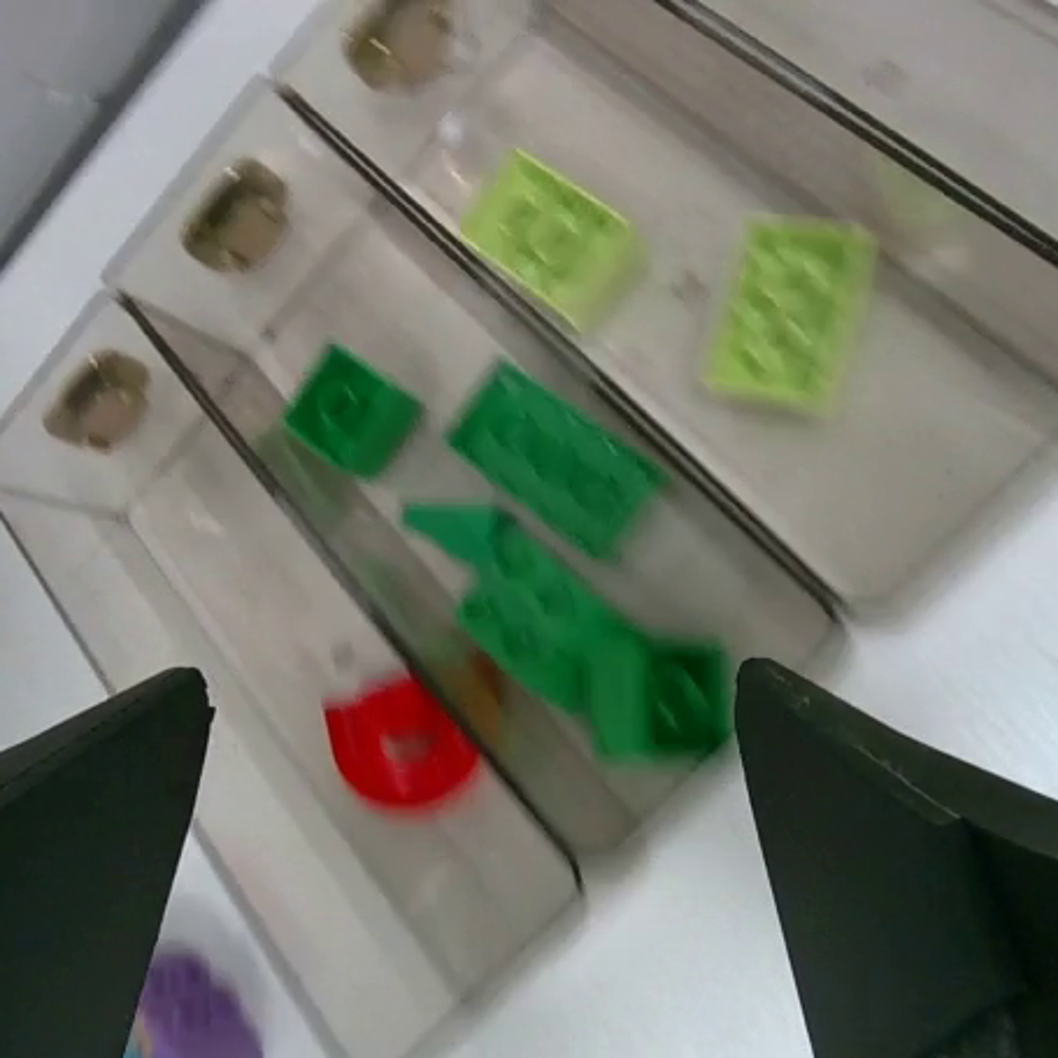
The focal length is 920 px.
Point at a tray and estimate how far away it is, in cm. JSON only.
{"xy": [168, 559], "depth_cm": 33.7}
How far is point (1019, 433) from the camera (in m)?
0.231
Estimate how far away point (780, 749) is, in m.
0.126
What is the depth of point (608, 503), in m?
0.258
